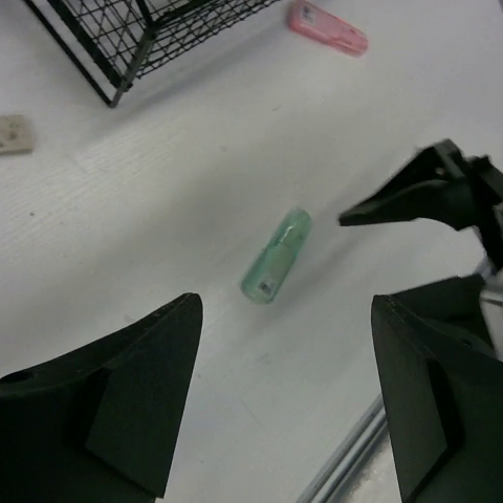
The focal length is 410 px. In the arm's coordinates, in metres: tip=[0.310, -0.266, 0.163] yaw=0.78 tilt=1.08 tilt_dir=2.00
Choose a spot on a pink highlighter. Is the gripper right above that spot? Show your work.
Pink highlighter: at (311, 21)
Where the gripper would land: (167, 298)
Offset right in the image ≈ 0.111 m
Offset up in the image ≈ 0.237 m
Image right, in the arm's axes = (cos(yaw), sin(yaw)) = (cos(0.78), sin(0.78)) = (0.711, 0.703)
Image up, in the arm's axes = (-sin(yaw), cos(yaw)) = (-0.703, 0.711)
Move = offset right × image right + offset up × image up = 0.111 × (0.711, 0.703) + 0.237 × (-0.703, 0.711) = (-0.088, 0.247) m
New position = tip + move = (0.310, -0.266) + (-0.088, 0.247) = (0.222, -0.019) m
Distance to move = √((-0.088)² + 0.247²) = 0.262 m
Lined up (within 0.02 m)? 0.262 ≥ 0.02, so no
